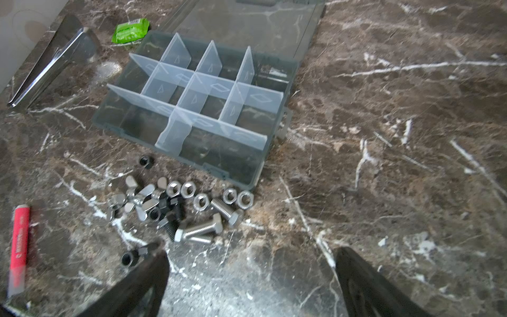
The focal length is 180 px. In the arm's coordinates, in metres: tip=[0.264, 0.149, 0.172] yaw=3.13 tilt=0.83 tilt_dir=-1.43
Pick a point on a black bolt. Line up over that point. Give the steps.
Black bolt: pixel (177, 201)
Where the gripper would land: (272, 239)
Error right in the picture ≈ -0.138 m
Error up in the picture ≈ 0.048 m
Picture right, in the arm's axes = (cos(yaw), sin(yaw)) = (cos(3.13), sin(3.13)) = (-1.000, 0.012)
Picture up, in the arm's axes = (-sin(yaw), cos(yaw)) = (-0.012, -1.000)
Move = error right × picture right + error up × picture up = -0.138 × (-1.000, 0.012) + 0.048 × (-0.012, -1.000) = (0.137, -0.050) m
Goal = tip + move = (0.264, 0.149) + (0.137, -0.050) = (0.401, 0.099) m
Length of the move = √(0.137² + (-0.050)²) = 0.146 m
Lined up already (within 0.02 m)? 0.146 ≥ 0.02, so no
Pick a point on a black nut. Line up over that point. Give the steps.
Black nut: pixel (146, 161)
Where the gripper would land: (272, 239)
Error right in the picture ≈ -0.212 m
Error up in the picture ≈ 0.118 m
Picture right, in the arm's axes = (cos(yaw), sin(yaw)) = (cos(3.13), sin(3.13)) = (-1.000, 0.012)
Picture up, in the arm's axes = (-sin(yaw), cos(yaw)) = (-0.012, -1.000)
Move = error right × picture right + error up × picture up = -0.212 × (-1.000, 0.012) + 0.118 × (-0.012, -1.000) = (0.211, -0.121) m
Goal = tip + move = (0.264, 0.149) + (0.211, -0.121) = (0.475, 0.028) m
Length of the move = √(0.211² + (-0.121)²) = 0.243 m
Lined up already (within 0.02 m)? 0.243 ≥ 0.02, so no
